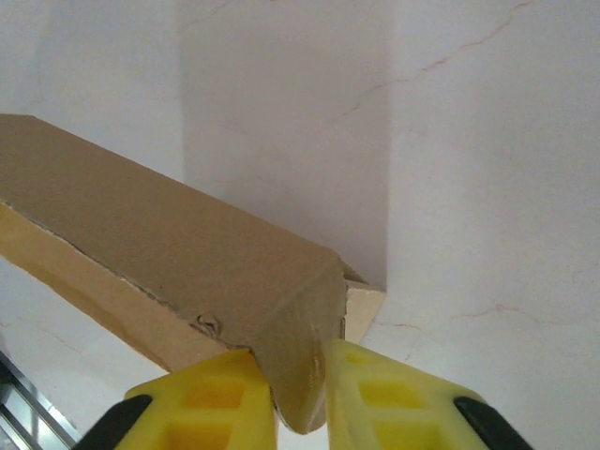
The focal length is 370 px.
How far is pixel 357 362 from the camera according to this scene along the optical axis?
0.079 meters

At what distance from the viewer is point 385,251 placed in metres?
0.246

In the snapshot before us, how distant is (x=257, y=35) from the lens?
0.306 m

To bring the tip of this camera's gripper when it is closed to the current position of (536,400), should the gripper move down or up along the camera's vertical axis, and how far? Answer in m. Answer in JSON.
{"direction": "down", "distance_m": 0.065}

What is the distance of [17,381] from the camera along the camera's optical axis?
356 mm

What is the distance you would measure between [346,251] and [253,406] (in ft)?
0.649

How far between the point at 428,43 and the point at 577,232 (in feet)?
0.507

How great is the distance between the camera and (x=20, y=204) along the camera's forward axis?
0.372ft

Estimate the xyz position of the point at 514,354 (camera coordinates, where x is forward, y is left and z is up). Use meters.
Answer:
(0.212, -0.126, -0.076)

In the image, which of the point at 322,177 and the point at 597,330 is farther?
the point at 322,177

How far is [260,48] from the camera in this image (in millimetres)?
304

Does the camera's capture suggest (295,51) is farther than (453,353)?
Yes

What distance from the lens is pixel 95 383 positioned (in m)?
0.320

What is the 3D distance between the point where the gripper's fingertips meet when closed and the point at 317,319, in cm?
1.0

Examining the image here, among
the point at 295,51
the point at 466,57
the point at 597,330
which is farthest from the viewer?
the point at 295,51

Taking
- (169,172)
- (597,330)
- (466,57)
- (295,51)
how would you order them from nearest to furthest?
(597,330)
(466,57)
(295,51)
(169,172)

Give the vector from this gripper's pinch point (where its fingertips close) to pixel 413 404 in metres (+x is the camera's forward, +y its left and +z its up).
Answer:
(-0.025, -0.020, 0.000)

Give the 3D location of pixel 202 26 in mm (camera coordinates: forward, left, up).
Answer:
(329, 86, 178)

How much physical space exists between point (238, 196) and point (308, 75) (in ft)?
0.356

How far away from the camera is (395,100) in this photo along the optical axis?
0.843 ft

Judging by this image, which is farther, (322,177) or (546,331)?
(322,177)

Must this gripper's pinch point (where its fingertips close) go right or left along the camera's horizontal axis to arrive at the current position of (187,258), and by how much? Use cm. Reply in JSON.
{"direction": "left", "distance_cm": 3.1}

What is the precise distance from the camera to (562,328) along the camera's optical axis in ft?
0.673

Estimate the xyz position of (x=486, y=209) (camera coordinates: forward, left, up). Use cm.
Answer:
(22.7, -11.7, 1.0)

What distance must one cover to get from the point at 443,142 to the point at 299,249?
0.178 meters

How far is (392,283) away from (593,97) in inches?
6.35

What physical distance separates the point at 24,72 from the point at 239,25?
28.0 centimetres
